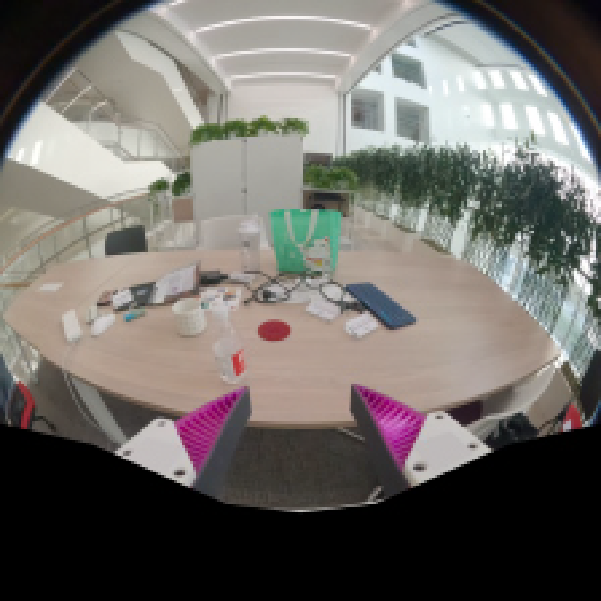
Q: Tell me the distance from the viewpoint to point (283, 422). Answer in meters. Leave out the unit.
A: 0.381
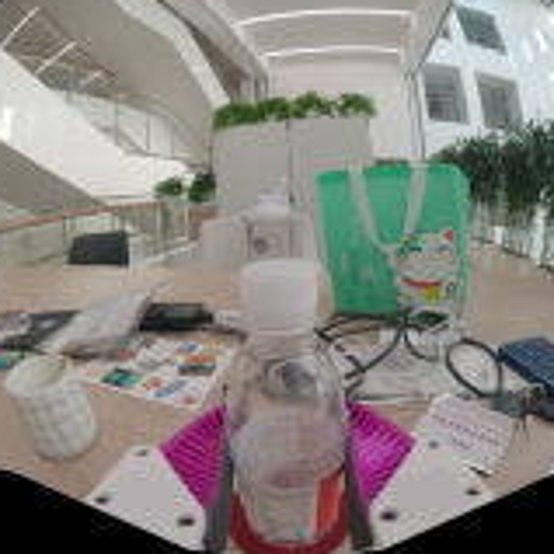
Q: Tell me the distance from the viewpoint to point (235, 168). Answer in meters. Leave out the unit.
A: 2.734
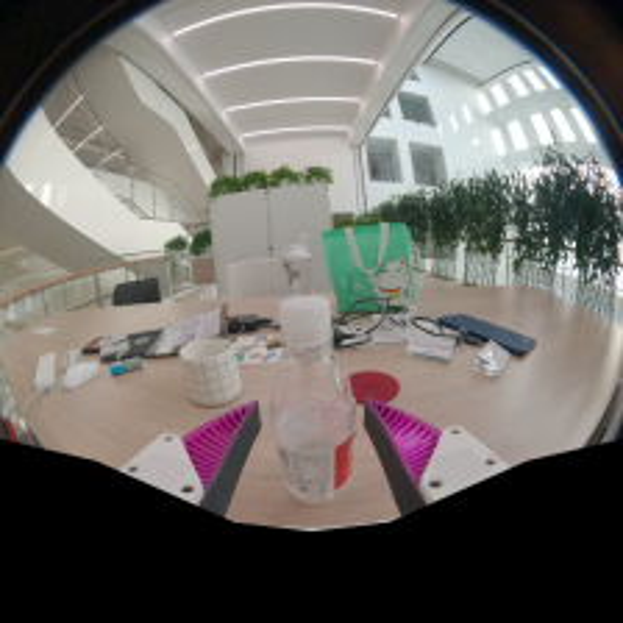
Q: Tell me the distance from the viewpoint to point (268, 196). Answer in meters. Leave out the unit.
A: 2.658
